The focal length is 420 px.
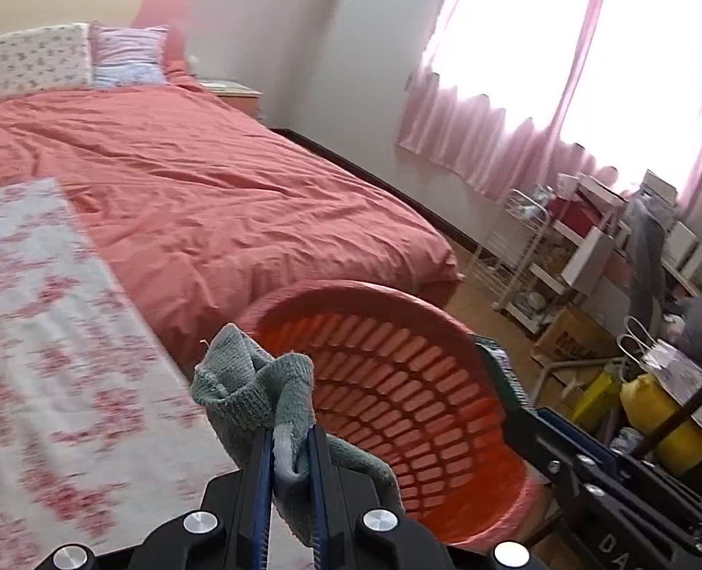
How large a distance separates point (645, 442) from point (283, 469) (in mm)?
937

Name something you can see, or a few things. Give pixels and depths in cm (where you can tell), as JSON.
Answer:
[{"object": "floral tablecloth", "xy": [18, 472], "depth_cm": 15.4}, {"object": "crumpled grey-green cloth", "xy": [256, 393]}, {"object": "pink bed", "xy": [184, 177], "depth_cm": 110.7}]

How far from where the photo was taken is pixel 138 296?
0.646m

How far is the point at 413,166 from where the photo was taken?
8.844 feet

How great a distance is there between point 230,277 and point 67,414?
581 millimetres

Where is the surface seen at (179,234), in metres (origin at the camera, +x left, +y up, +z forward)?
(0.343, 0.108, 0.812)

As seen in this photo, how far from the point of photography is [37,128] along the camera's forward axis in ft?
3.792

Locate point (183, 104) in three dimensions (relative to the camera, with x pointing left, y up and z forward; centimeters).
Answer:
(72.2, 83.9, 169.6)

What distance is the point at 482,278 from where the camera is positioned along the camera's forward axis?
2.281 m

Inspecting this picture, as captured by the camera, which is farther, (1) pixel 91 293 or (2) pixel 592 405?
(2) pixel 592 405

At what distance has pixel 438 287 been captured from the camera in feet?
4.511

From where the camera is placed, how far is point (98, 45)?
1.655m

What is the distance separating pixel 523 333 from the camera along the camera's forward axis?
6.571ft

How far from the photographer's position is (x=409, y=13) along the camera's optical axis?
7.866 ft

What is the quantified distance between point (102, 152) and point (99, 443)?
4.040 feet

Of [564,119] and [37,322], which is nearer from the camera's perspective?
[37,322]

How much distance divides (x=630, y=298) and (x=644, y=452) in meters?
0.718

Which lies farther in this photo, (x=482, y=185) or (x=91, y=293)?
(x=482, y=185)
